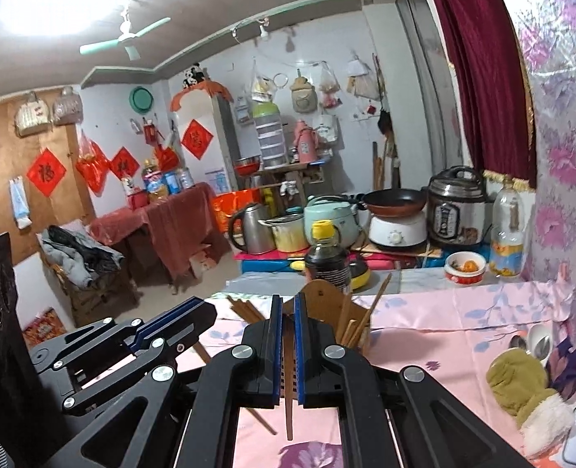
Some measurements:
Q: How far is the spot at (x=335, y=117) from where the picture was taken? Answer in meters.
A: Maybe 2.222 m.
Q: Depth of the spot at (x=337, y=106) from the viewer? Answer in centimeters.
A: 217.9 cm from the camera.
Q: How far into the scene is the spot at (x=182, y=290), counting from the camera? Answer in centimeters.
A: 196.2 cm from the camera.
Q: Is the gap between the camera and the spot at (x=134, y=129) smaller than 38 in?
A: No
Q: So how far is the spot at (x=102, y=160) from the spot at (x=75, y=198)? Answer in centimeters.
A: I get 49.9 cm.
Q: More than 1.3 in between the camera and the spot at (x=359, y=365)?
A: Yes
